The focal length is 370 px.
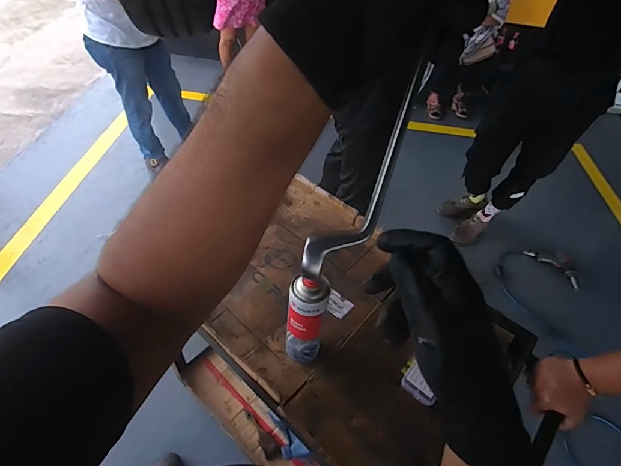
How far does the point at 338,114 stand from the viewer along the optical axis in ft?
4.487

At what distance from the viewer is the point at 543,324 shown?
5.536 feet

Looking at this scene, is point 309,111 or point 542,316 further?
point 542,316

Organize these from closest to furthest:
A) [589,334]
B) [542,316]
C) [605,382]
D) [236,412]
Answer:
[605,382] → [236,412] → [589,334] → [542,316]

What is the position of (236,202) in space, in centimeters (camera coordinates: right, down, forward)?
(-4.6, -1.9, 23.3)

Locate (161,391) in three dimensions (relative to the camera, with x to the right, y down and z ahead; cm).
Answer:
(-53.3, 56.7, 132.7)

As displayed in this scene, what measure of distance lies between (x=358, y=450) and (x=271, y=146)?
564 mm

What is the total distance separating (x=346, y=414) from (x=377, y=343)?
5.81 inches

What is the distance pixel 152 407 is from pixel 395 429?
998mm

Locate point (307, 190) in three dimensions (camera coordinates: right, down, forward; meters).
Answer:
(-0.007, -0.113, 0.989)

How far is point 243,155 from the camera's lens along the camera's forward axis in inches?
8.46

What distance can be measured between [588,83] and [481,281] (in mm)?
948

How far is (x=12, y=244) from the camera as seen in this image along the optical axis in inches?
72.64

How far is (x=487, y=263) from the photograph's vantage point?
1.993m

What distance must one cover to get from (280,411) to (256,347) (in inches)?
5.87

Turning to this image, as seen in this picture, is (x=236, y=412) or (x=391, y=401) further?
(x=236, y=412)

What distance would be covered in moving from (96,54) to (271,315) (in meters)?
1.594

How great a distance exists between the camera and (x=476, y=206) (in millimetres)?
2061

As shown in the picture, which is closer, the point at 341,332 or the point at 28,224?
the point at 341,332

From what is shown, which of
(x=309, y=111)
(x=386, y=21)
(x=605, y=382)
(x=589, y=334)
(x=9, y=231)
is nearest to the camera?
(x=386, y=21)

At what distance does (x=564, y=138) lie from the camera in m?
1.565

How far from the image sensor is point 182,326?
0.950 feet

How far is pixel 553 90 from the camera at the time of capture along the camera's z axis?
1525 mm
